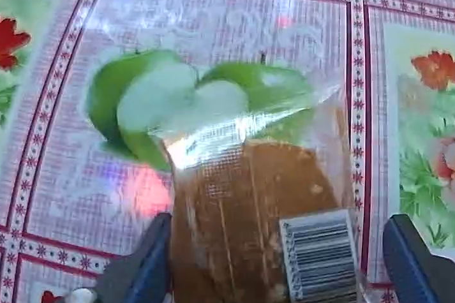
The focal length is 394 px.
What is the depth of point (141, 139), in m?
0.14
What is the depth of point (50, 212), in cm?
12.0
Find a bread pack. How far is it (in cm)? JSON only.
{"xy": [256, 216], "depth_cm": 10.1}
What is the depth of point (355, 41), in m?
0.16
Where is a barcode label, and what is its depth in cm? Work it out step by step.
Location: (323, 257)
Edges: (284, 265), (354, 254)
Apparent size = √((354 − 284)² + (265 − 254)²) = 71 px
True size ≈ 1.9 cm
Distance = focal length × true size ÷ apparent size = 394 × 1.9 ÷ 71 = 10.5 cm
